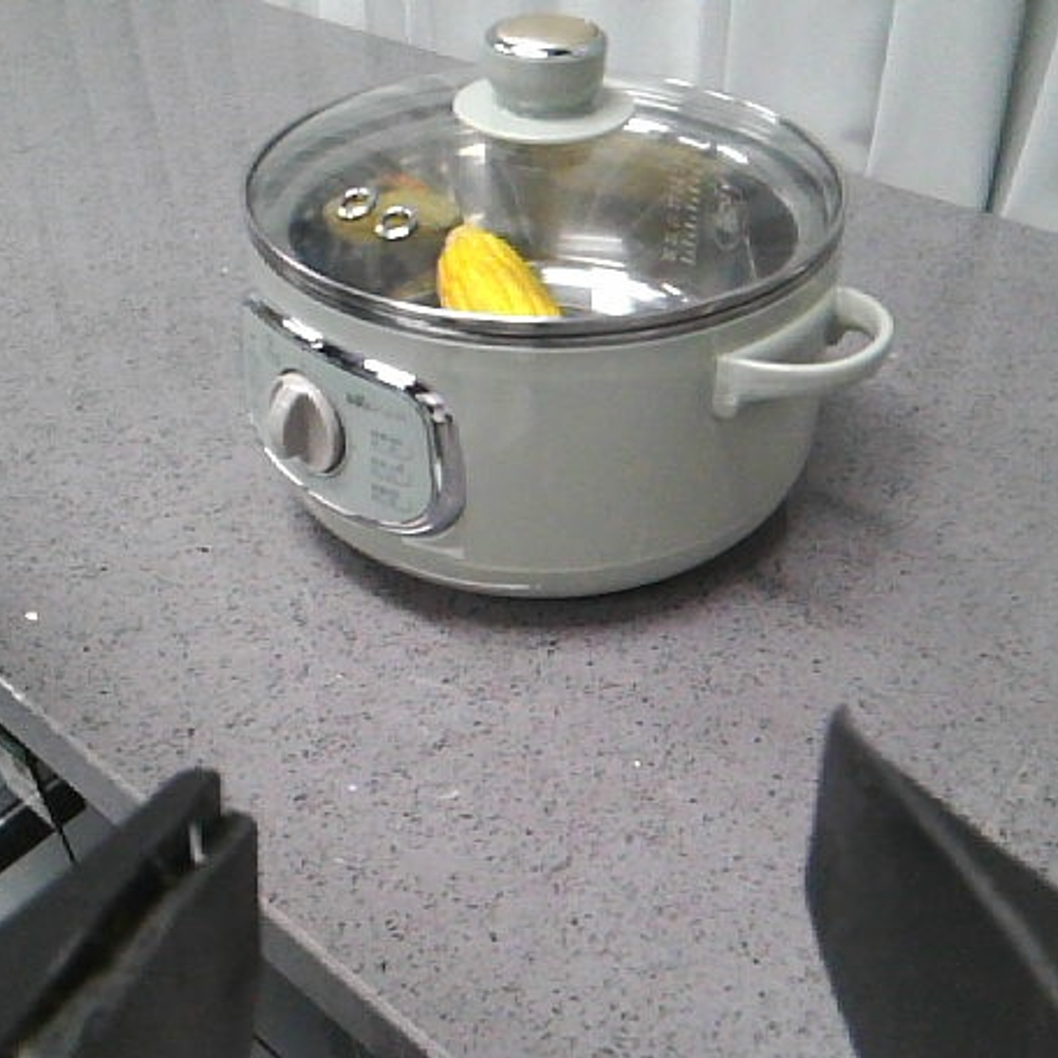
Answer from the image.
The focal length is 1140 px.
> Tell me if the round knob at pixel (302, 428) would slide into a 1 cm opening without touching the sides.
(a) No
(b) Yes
a
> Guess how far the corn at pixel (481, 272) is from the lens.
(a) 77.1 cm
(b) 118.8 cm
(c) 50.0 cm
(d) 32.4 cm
c
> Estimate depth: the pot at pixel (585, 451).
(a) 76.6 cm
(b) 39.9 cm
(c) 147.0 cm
b
